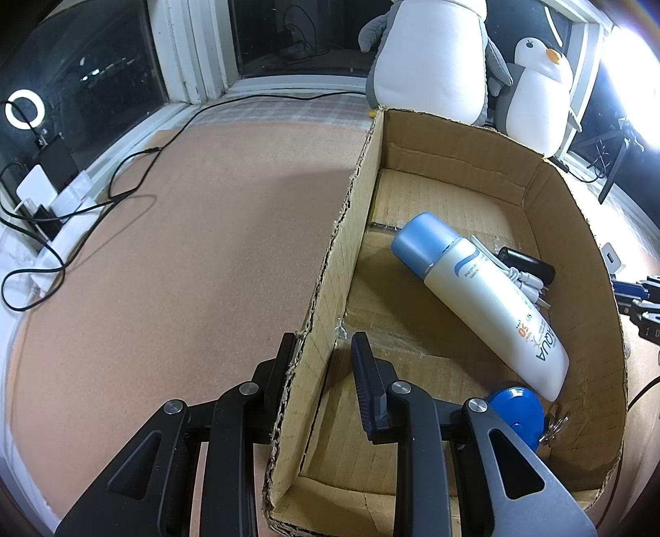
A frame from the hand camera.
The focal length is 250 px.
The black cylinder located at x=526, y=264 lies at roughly 14.0 centimetres from the camera.
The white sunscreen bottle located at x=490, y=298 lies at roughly 11.3 centimetres from the camera.
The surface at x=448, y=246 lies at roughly 12.9 centimetres from the camera.
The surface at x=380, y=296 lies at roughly 14.6 centimetres from the camera.
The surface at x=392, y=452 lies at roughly 9.9 centimetres from the camera.
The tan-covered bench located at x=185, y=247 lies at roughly 17.5 centimetres from the camera.
